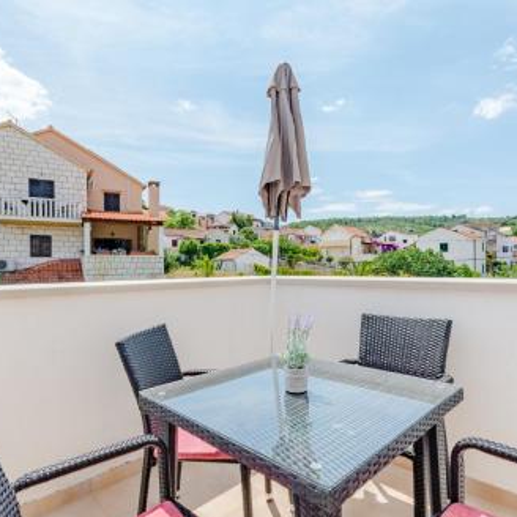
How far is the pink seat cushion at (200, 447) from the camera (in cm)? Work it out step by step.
Endpoints: (177, 457), (233, 458)
Physical size ≈ 25.8 cm
Size in pixels = sqrt((233 - 177)^2 + (458 - 457)^2) = 56 px
Focal length ≈ 380 px
Distance = focal length * physical size / size in pixels = 380 * 25.8 / 56 = 175.1 cm
